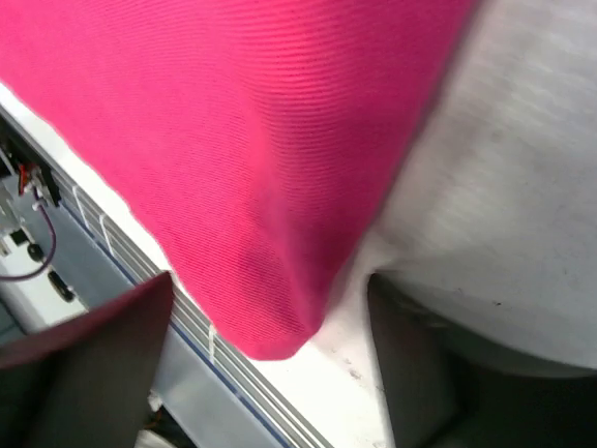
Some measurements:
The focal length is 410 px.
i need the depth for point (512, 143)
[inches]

3.6 inches.

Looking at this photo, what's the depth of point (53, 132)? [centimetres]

35.3 centimetres.

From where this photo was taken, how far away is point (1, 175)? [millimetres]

484 millimetres.

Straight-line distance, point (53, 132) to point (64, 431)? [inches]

13.8 inches.

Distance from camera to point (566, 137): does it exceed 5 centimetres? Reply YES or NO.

YES.

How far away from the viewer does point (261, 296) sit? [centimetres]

17.3 centimetres.

